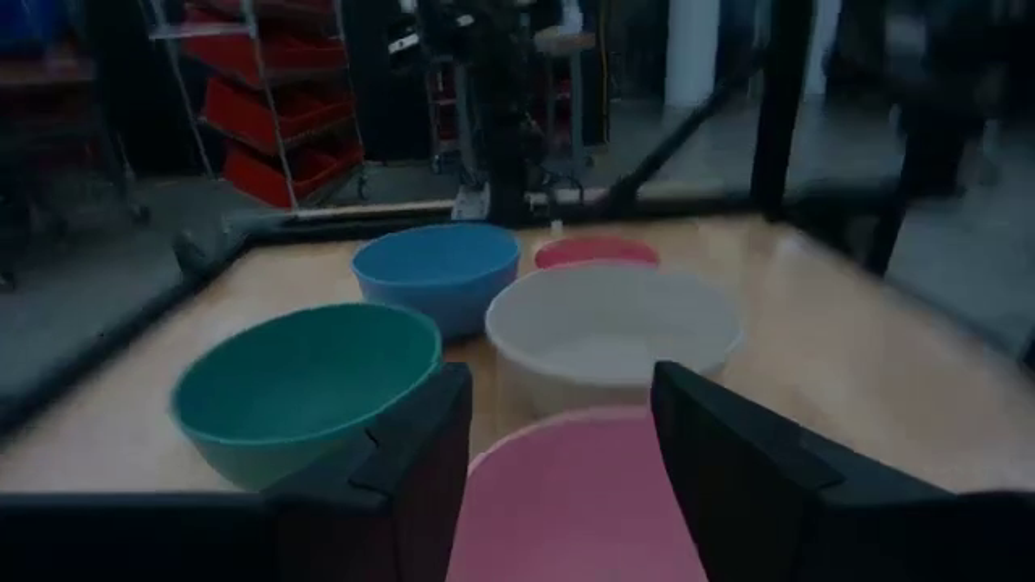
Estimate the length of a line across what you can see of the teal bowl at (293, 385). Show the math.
Physical size ≈ 14.9 cm
Edges: (195, 446), (411, 312)
Apparent size = sqrt((411 - 195)^2 + (446 - 312)^2) = 254 px
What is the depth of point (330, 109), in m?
3.690
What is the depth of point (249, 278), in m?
0.631
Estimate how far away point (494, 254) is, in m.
0.500
